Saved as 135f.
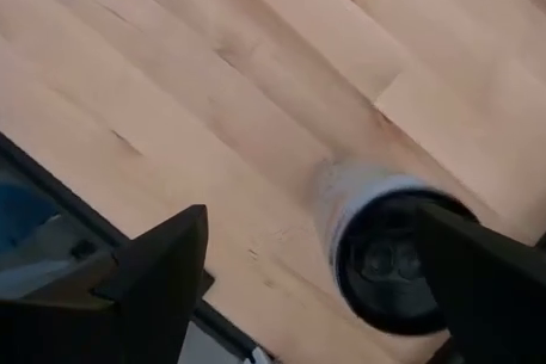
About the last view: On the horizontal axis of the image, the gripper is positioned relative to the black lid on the left.
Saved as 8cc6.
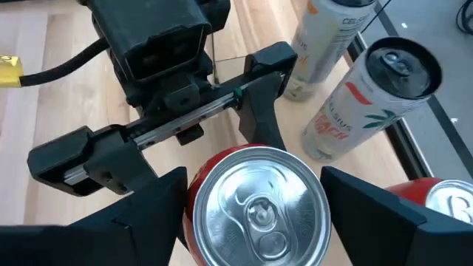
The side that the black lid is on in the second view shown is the right.
